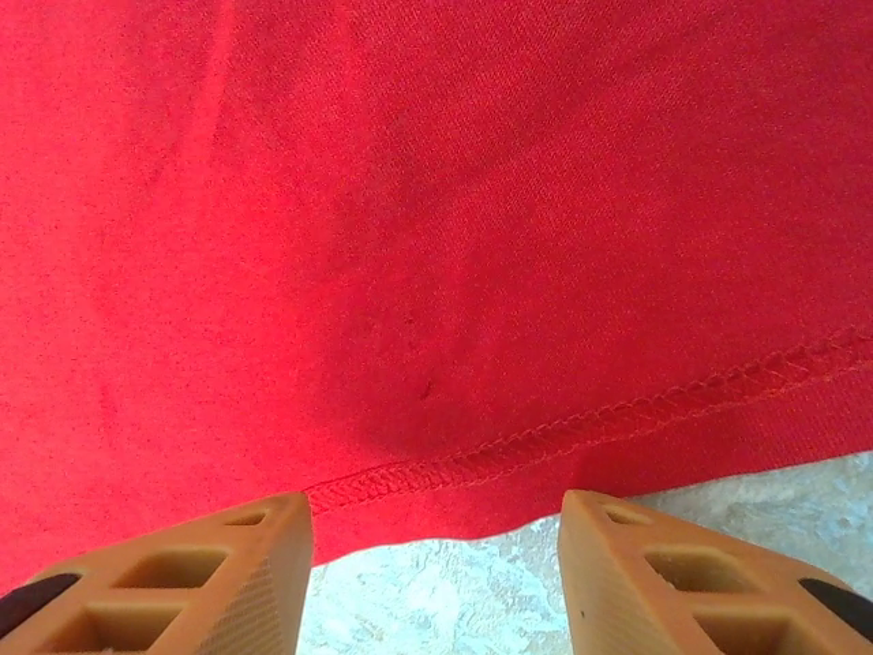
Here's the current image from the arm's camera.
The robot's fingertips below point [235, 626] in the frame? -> no
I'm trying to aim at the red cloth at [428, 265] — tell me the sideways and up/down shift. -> left: 0.2 cm and up: 3.8 cm
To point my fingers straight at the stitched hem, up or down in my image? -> up
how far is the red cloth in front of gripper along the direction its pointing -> ~2.4 cm
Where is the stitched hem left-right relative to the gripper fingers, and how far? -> right: 5.5 cm
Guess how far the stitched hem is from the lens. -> ~8.1 cm
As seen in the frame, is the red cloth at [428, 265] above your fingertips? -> yes
